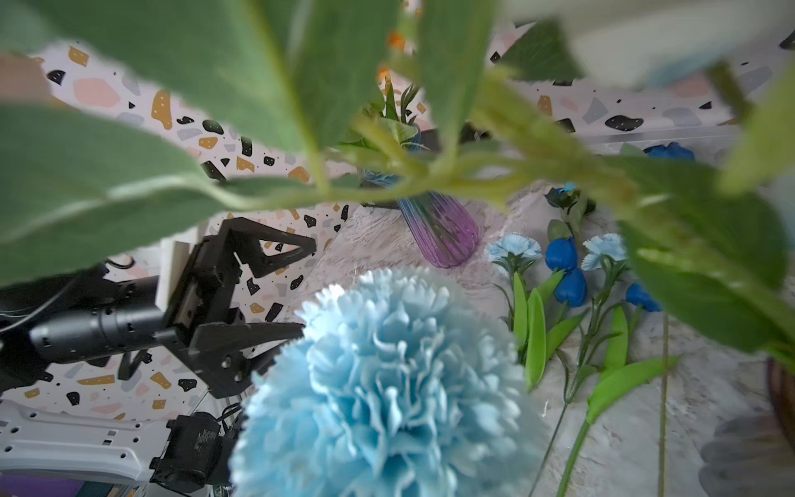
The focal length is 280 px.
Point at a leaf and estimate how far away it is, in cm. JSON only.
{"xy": [625, 378], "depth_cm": 26.9}
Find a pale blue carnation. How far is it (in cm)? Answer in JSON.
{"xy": [360, 418], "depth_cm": 6.8}
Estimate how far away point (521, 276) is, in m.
0.38
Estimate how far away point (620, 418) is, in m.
0.27
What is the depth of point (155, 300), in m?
0.21
